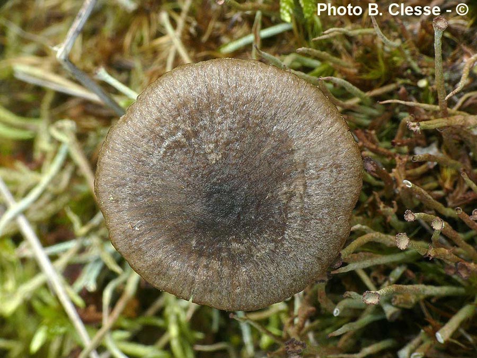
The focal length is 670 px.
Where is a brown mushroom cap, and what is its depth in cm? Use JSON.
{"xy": [228, 184], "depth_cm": 6.7}
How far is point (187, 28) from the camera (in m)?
0.09
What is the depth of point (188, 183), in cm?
6.7
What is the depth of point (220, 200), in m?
0.07
